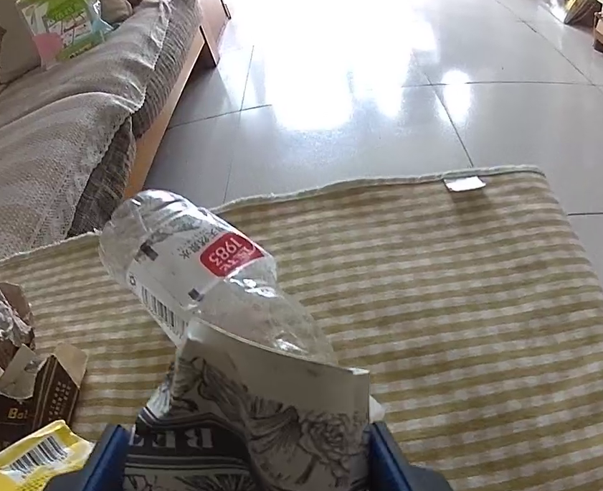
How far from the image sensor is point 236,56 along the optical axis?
5.563ft

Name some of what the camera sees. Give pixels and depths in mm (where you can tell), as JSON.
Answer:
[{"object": "clear plastic bottle", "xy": [199, 284]}, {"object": "black-and-white paper cup", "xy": [249, 478], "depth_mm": 95}]

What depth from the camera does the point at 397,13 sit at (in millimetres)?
1750

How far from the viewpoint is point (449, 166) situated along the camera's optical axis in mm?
978

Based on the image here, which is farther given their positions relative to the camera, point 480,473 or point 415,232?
point 415,232

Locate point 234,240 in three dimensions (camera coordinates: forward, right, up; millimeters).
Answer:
(211, -32, 2)

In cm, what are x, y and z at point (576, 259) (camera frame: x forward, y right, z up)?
(22.0, 16.0, -0.1)

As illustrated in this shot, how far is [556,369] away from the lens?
0.594 feet

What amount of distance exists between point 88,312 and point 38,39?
3.769ft

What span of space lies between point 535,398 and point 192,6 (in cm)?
151.0

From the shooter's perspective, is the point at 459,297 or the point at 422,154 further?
the point at 422,154

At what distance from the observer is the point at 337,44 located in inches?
62.26

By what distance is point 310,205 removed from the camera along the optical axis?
28.8 cm

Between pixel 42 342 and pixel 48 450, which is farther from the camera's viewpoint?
pixel 42 342

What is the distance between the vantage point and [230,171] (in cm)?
111.7

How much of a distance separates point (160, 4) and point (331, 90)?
1.911 ft

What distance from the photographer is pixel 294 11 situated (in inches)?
78.16

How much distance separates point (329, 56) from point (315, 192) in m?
1.38
